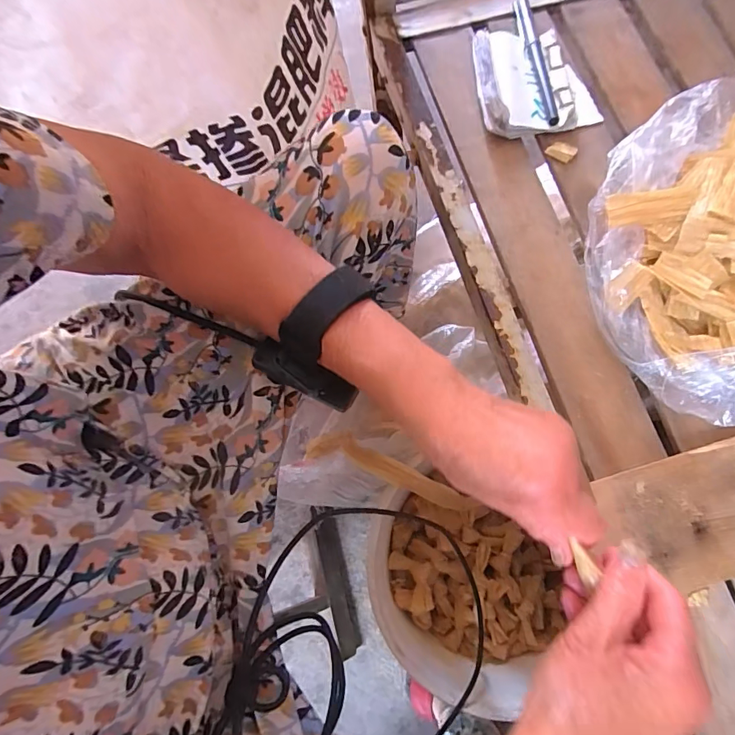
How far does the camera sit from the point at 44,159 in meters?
0.223

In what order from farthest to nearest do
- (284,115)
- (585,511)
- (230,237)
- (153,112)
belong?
1. (284,115)
2. (153,112)
3. (230,237)
4. (585,511)

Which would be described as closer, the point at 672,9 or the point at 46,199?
the point at 46,199

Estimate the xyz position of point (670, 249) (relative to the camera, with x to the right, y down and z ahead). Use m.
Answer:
(0.229, -0.087, 0.311)

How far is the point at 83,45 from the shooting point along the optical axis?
0.991 ft

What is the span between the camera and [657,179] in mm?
336

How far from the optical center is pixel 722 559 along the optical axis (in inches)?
9.91

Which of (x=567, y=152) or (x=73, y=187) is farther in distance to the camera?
(x=567, y=152)

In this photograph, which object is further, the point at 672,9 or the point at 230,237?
the point at 672,9

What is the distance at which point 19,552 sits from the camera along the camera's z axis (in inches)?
8.13

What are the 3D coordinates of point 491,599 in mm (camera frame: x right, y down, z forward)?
(141, 259, 453)

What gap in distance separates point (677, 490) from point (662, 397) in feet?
0.228

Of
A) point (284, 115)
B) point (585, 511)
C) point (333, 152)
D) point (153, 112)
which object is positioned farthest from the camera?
point (284, 115)

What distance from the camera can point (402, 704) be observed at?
57.3 centimetres

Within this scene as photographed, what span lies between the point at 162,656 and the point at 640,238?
418mm

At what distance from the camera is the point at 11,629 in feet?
0.672

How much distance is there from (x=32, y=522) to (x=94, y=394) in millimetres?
117

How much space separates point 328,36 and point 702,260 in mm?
368

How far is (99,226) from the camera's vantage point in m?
0.245

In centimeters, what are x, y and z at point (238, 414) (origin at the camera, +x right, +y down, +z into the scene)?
(-8.7, 3.7, 33.1)

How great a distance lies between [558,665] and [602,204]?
12.58 inches

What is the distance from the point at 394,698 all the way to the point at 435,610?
208mm

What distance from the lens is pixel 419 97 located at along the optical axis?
0.416 m
